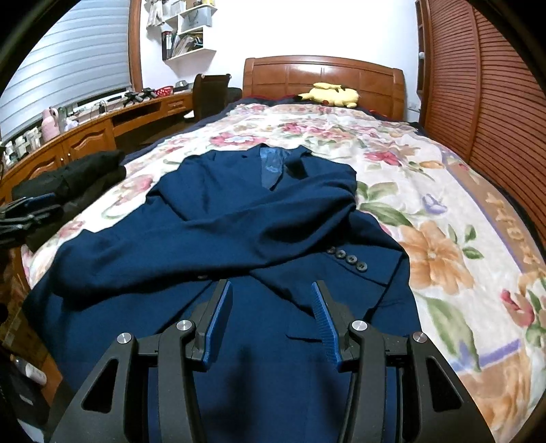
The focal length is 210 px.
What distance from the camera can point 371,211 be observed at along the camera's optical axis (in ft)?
1.061

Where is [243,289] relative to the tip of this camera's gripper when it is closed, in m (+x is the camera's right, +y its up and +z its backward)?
(-0.028, -0.023, -0.065)

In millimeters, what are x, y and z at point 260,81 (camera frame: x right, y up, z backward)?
(-95, 1184, -1461)

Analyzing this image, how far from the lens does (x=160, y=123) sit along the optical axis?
140.9cm

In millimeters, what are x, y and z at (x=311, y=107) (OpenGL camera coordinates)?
(267, 797, -1253)

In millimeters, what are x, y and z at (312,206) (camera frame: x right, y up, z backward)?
(46, 23, -242)

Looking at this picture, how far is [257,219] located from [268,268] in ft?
0.201

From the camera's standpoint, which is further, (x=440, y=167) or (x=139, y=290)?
(x=440, y=167)

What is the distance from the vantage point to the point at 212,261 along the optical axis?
0.691 feet

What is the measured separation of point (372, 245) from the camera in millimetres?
224

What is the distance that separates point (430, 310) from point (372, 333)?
15.8 centimetres

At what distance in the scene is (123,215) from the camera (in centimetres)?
35.1

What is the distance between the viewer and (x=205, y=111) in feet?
4.353

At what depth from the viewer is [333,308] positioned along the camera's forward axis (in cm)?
8.8

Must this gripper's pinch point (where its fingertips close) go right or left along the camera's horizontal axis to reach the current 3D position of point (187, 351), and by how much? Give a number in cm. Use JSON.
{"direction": "left", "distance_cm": 3.1}

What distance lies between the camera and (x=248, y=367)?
0.439ft

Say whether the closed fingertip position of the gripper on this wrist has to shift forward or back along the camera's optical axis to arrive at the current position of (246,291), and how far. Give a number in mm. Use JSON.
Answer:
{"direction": "forward", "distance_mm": 64}

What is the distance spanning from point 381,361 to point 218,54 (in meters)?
2.174

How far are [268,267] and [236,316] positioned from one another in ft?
0.204

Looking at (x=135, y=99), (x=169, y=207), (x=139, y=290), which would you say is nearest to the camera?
(x=139, y=290)

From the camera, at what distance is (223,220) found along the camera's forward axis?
0.250 meters

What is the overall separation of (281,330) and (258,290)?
47mm

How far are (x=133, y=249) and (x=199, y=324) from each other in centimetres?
20.0

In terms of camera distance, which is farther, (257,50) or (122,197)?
(257,50)

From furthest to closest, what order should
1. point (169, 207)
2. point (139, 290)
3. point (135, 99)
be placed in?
point (135, 99), point (169, 207), point (139, 290)

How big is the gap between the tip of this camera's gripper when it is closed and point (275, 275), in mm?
71

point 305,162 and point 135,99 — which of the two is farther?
point 135,99
